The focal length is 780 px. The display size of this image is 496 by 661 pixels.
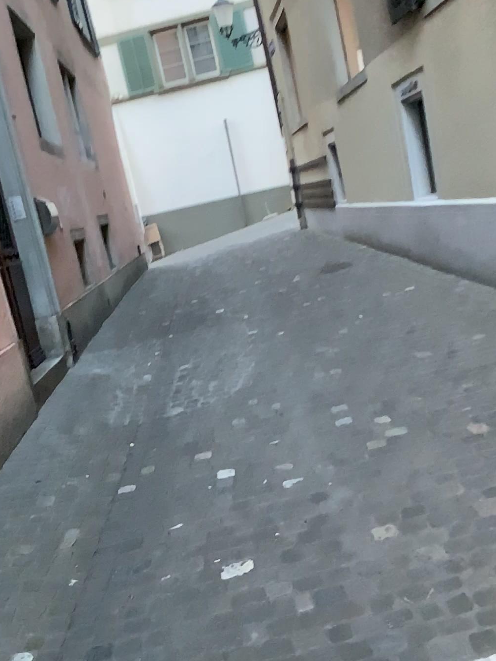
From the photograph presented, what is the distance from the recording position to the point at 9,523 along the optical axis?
12.0 feet

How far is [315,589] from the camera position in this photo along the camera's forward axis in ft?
8.63

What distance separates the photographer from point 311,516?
315 cm

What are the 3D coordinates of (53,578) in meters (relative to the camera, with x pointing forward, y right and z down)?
(3.08, -0.76, 0.97)

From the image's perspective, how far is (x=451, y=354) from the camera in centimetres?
473

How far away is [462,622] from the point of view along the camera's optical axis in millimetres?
2286

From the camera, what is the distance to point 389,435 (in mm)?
3757

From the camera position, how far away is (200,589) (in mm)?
2795

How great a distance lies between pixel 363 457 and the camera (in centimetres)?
358

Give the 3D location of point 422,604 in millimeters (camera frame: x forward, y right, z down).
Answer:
(2412, 528, 832)

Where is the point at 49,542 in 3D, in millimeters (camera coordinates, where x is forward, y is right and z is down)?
(3403, -858, 915)

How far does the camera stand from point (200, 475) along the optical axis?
12.6ft
